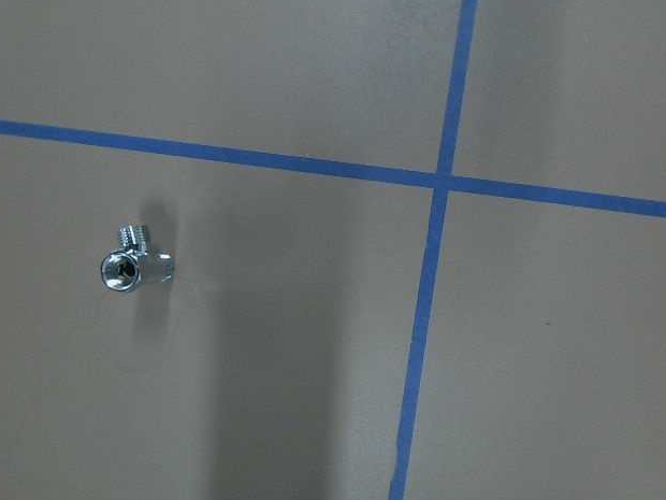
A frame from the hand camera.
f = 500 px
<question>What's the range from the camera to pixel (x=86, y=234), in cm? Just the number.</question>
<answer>35.9</answer>
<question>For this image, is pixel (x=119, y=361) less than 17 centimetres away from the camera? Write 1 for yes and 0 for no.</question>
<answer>0</answer>
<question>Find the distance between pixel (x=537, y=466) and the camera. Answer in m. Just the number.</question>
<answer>0.335</answer>
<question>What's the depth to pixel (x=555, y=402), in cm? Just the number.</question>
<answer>33.3</answer>
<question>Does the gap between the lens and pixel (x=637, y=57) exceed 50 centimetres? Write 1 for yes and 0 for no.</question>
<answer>0</answer>
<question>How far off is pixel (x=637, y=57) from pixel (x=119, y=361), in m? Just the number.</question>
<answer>0.411</answer>
